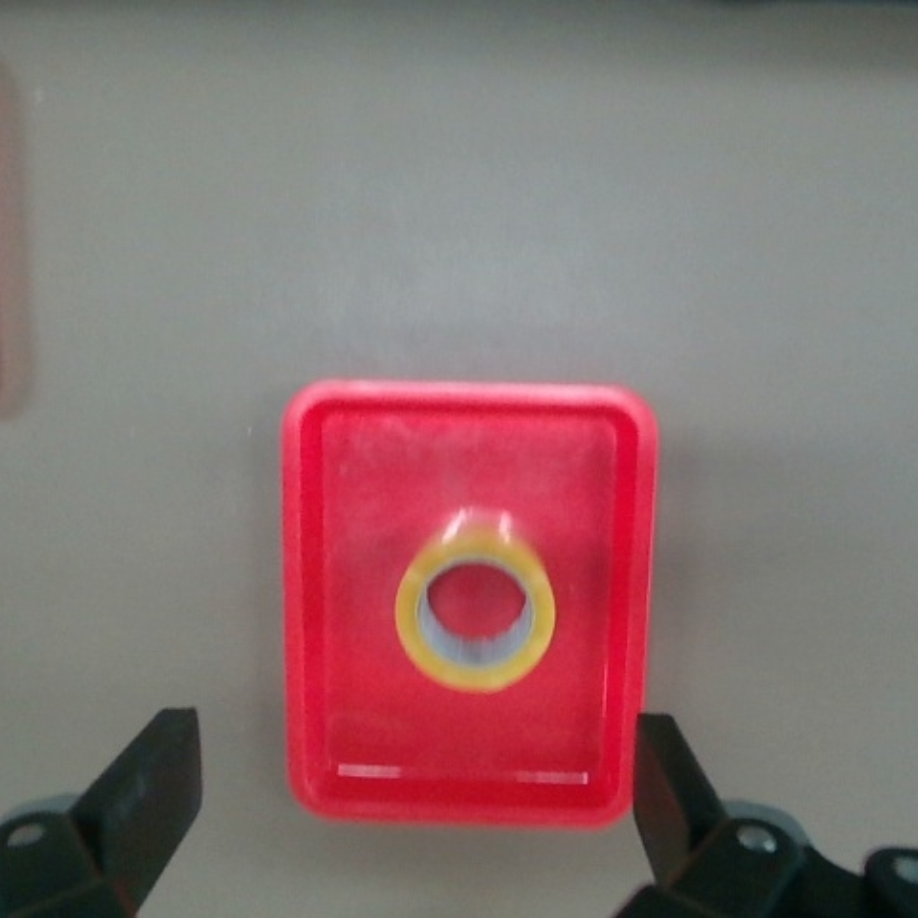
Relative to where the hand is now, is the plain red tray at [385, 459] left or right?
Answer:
Pretty sure it's left.
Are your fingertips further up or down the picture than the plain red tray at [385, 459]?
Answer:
In the picture, the fingertips appear further down.
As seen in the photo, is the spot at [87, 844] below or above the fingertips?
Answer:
In the photo, the spot at [87, 844] is below the fingertips.
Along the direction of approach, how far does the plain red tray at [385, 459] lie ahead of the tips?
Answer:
393 mm ahead.
